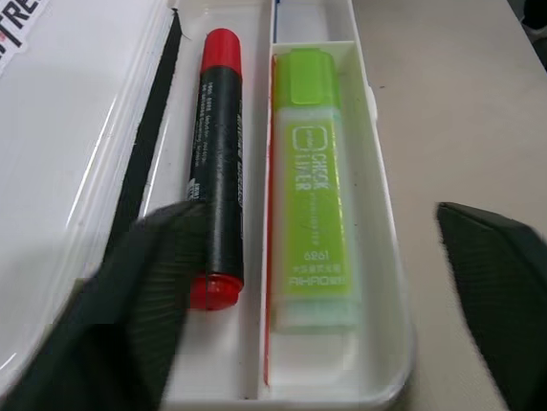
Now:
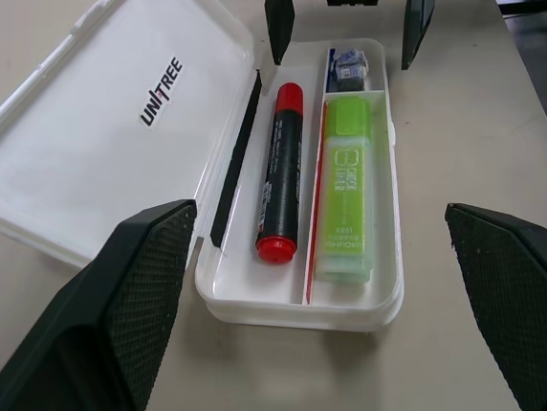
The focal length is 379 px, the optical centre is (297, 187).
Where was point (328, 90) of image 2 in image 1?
[276, 40]
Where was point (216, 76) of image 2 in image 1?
[107, 14]
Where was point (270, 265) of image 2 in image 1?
[201, 313]
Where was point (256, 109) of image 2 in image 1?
[175, 67]
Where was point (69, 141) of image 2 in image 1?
out of view
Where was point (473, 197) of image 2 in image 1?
[481, 191]
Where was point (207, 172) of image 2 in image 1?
[94, 167]
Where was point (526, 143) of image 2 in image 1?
[535, 114]
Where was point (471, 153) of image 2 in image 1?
[471, 129]
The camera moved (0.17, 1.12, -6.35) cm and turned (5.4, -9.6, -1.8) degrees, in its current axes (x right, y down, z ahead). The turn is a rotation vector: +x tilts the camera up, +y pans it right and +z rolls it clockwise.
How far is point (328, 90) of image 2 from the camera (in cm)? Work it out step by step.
Same point in image 1: (276, 40)
Lens distortion: small
Corrected for the turn = (276, 40) rotated by (-5.4, 9.6, 1.8) degrees = (343, 80)
Disparity in x = 343 − 328 = 15 px
Pixels from centre = 343 − 297 = 46 px
Depth = (focal length × move right − pixels from centre × move ahead) / disparity = (379 × 0.17 − 46 × (-6.35)) / 15 = (64.43 − (-292.1)) / 15 = 356.53 / 15 = 23.8 cm
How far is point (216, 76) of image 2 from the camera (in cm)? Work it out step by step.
Same point in image 1: (107, 14)
Lens distortion: small
Corrected for the turn = (107, 14) rotated by (-5.4, 9.6, 1.8) degrees = (190, 60)
Disparity in x = 190 − 216 = -26 px
Pixels from centre = 190 − 297 = -107 px
Depth = (focal length × move right − pixels from centre × move ahead) / disparity = (379 × 0.17 − (-107) × (-6.35)) / (-26) = (64.43 − 679.45) / (-26) = -615.02 / (-26) = 23.7 cm
